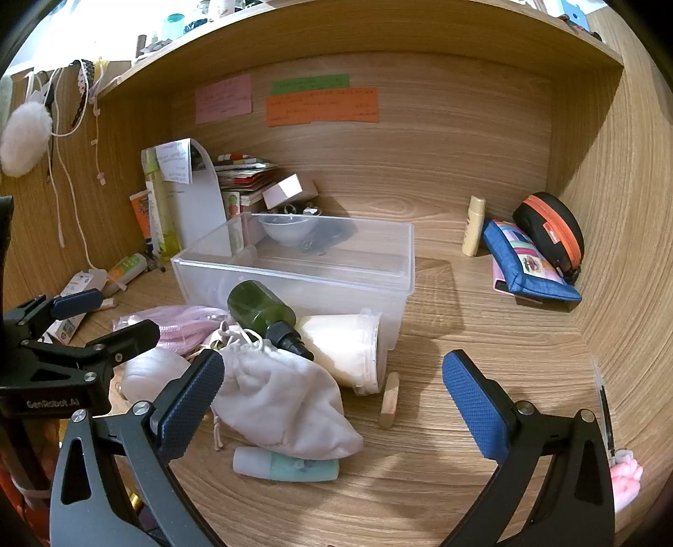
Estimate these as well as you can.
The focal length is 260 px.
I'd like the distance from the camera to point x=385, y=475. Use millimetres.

138mm.

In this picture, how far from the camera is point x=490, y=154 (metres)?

0.342m.

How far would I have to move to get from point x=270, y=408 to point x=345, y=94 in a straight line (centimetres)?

45.1cm.

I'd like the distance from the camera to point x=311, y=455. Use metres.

0.124m.

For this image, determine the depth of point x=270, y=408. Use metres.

0.128m.

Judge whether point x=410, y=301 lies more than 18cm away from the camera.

Yes.

